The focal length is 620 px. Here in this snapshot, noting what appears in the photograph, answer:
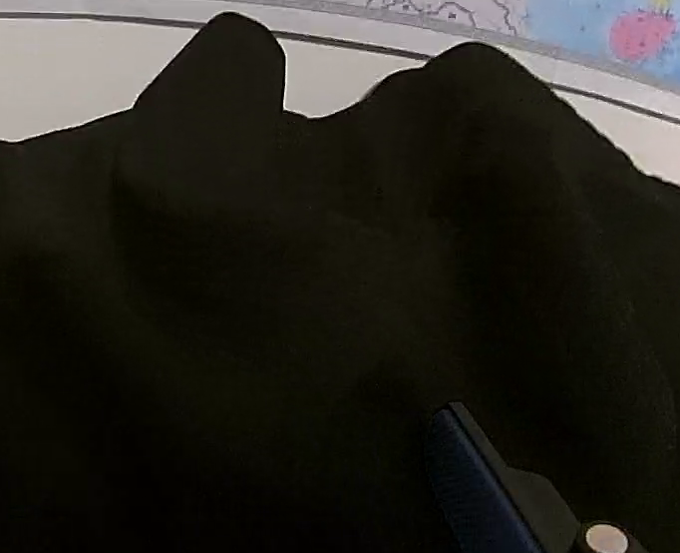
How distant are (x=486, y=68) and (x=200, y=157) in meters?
0.111

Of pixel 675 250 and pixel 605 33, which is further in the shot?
pixel 605 33

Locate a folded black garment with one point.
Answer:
(199,320)

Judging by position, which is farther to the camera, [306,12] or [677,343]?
[306,12]

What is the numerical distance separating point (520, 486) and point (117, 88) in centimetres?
28.5

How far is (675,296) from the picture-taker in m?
0.139

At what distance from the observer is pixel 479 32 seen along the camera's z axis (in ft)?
0.892

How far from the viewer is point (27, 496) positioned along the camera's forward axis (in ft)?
0.333

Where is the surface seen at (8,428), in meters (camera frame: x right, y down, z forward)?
(-0.065, 0.032, 0.108)

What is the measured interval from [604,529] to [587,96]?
25.8 cm

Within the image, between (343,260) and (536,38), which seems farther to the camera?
(536,38)

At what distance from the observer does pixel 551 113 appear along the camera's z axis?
190mm

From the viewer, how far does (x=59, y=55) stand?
286 millimetres

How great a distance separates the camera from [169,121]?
0.186 meters

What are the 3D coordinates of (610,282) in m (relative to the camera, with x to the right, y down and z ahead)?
(0.063, 0.002, 0.131)

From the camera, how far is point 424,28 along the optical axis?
0.894 ft

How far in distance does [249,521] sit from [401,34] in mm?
237

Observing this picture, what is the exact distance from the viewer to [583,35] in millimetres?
267
